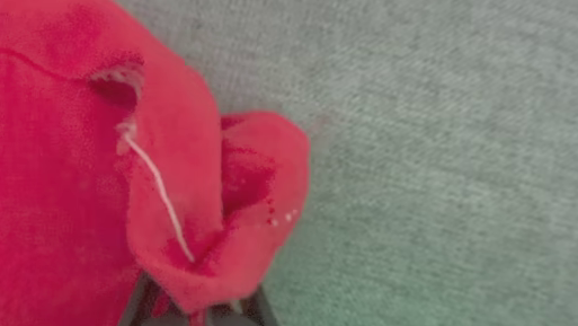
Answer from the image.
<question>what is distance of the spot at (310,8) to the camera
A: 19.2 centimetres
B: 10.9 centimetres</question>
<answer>B: 10.9 centimetres</answer>
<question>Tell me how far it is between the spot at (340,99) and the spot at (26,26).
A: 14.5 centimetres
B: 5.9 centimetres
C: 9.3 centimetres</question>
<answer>B: 5.9 centimetres</answer>
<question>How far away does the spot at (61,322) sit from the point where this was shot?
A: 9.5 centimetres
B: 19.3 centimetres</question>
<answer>A: 9.5 centimetres</answer>
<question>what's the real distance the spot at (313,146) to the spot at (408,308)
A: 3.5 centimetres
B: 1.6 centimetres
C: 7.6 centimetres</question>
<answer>A: 3.5 centimetres</answer>
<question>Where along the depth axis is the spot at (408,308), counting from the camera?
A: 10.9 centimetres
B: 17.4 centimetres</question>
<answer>A: 10.9 centimetres</answer>
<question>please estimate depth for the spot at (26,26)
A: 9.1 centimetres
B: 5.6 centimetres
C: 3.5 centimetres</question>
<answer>A: 9.1 centimetres</answer>
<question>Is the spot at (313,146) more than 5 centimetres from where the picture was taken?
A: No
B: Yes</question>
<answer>B: Yes</answer>
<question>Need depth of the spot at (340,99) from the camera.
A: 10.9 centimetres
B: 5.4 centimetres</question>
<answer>A: 10.9 centimetres</answer>
